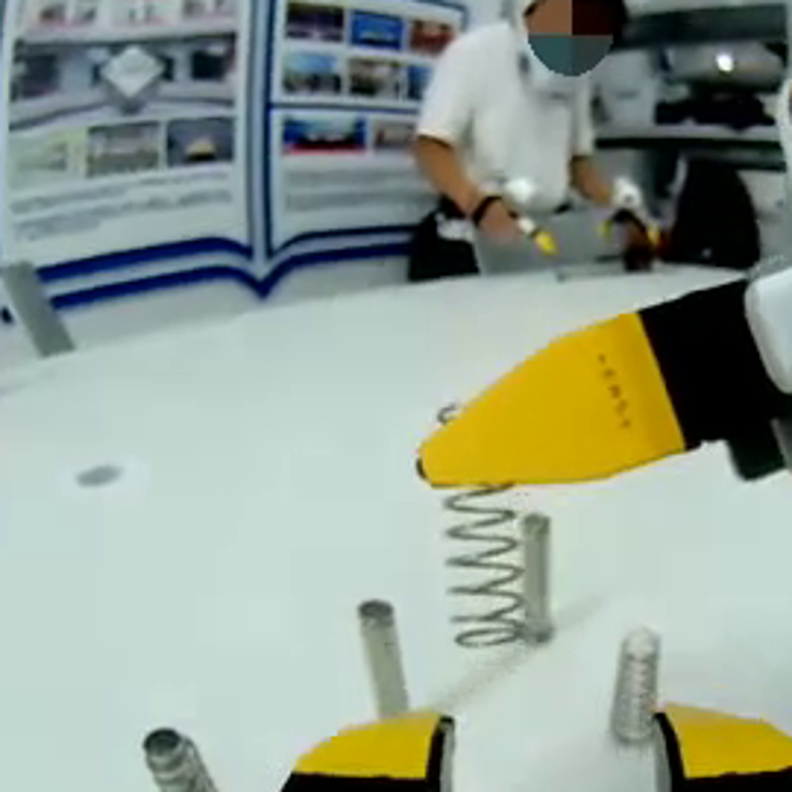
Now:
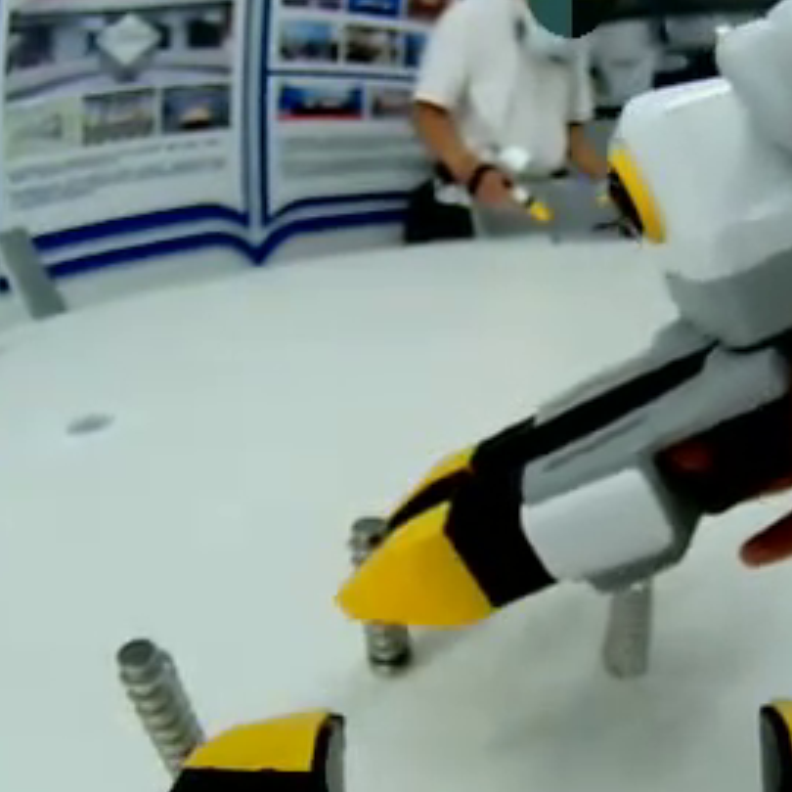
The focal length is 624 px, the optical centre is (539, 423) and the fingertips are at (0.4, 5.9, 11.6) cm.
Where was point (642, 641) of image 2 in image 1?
[648, 709]
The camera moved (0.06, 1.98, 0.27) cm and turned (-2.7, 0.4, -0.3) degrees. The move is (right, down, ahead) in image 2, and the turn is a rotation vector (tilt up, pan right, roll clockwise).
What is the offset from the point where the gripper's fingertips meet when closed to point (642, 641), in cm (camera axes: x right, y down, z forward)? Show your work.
In image 1: (648, 709)
Lens distortion: too large to triangulate
Estimated depth ≈ 20.9 cm
Right of the camera ≈ 3.6 cm
Down from the camera ≈ 7.7 cm
From the fingertips = (right, down, depth) − fingertips = (3.6, 7.7, 20.9) − (0.4, 5.9, 11.6) = (3.2, 1.8, 9.3) cm
Is that point where the fingertips would close? no
